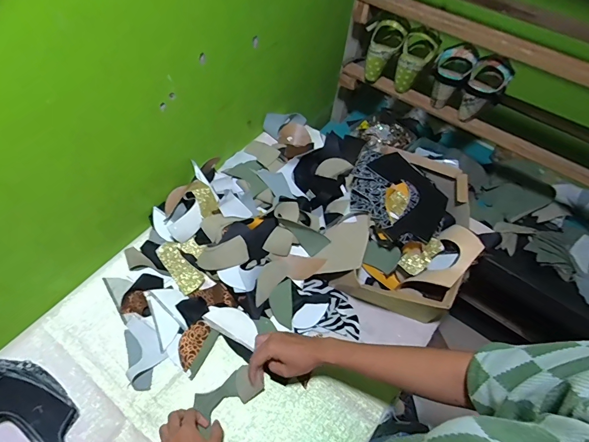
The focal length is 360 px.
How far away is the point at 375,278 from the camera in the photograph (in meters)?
0.749

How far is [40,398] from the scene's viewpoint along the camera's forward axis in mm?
548

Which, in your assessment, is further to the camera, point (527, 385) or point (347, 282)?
point (347, 282)

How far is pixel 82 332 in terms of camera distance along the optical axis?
0.654m

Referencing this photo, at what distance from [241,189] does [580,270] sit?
901 millimetres

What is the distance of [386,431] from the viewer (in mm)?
536

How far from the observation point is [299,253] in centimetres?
74.5

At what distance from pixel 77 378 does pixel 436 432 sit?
606 mm

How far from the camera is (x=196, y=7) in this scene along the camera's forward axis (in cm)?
58.3

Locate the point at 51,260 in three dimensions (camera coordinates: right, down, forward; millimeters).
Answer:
(-444, 72, 623)

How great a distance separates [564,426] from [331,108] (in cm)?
109.2

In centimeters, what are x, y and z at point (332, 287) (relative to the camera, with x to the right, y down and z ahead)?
(7.6, 13.9, 75.2)

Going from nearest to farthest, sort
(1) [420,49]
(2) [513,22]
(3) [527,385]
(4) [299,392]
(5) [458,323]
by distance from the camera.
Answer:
(3) [527,385] → (4) [299,392] → (2) [513,22] → (1) [420,49] → (5) [458,323]

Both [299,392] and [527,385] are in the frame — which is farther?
[299,392]

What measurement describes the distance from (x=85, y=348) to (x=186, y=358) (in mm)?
191

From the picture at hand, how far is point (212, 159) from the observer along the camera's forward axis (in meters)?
0.864

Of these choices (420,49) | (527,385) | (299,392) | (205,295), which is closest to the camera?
(527,385)

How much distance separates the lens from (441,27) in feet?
2.681

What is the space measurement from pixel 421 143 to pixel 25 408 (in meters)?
1.149

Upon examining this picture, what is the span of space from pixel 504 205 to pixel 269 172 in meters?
0.695

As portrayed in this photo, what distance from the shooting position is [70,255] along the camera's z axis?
65.4cm

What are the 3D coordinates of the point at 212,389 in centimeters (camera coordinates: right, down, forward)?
(-14.6, 29.7, 61.9)
